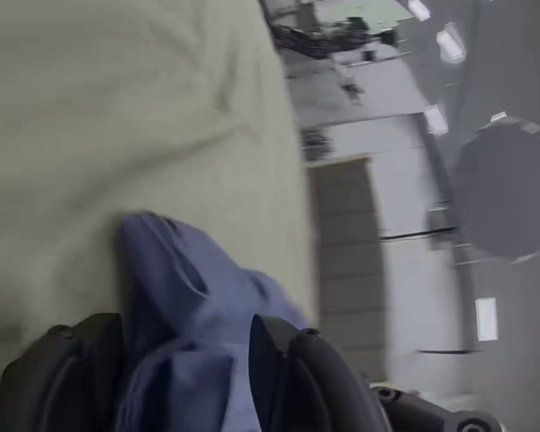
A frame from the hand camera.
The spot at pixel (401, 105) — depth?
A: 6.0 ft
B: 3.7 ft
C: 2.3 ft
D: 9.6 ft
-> D: 9.6 ft
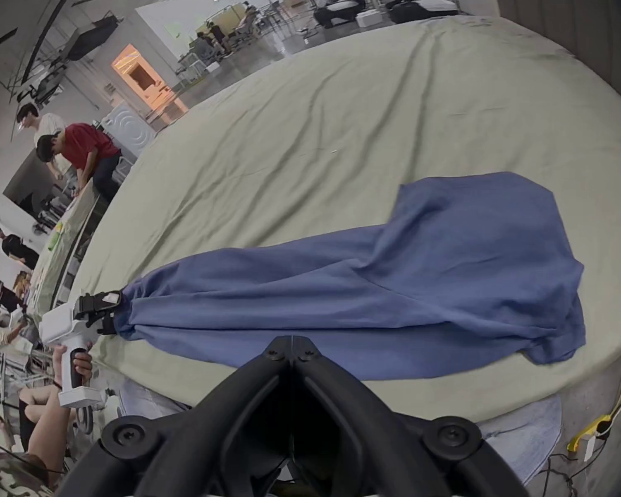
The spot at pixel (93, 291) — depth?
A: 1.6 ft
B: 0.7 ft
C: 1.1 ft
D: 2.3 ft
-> A: 1.6 ft
